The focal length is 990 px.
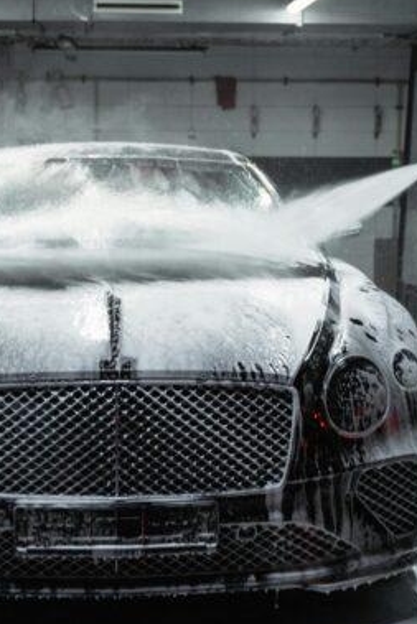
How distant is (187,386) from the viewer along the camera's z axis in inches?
117

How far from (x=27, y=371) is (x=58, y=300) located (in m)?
0.36

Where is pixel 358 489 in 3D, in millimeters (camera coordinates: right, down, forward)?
(455, 537, 3094)

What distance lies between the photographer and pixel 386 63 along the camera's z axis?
11.1 meters

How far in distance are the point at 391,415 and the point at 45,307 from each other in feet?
3.78

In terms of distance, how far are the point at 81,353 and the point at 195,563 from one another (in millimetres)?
696

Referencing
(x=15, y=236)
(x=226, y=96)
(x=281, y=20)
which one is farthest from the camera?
(x=226, y=96)

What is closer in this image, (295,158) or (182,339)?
(182,339)

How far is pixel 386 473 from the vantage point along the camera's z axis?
3.16 metres

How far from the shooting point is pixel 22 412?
292 cm

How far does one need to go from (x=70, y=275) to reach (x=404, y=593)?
1.64 meters

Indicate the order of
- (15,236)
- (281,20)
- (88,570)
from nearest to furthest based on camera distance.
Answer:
(88,570)
(15,236)
(281,20)

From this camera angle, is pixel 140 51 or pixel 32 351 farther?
pixel 140 51

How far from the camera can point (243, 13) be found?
30.8ft

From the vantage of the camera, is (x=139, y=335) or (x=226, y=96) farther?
(x=226, y=96)

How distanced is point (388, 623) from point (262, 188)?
2103 mm

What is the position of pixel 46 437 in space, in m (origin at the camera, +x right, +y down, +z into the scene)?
(-0.47, 0.36, 2.92)

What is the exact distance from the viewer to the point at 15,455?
2.91 meters

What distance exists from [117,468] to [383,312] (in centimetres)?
112

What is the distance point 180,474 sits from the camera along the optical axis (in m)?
2.96

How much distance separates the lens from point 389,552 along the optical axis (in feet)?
10.4

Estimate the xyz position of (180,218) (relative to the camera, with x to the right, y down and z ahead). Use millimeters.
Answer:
(-127, -425, 4416)

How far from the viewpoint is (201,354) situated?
3.00 meters
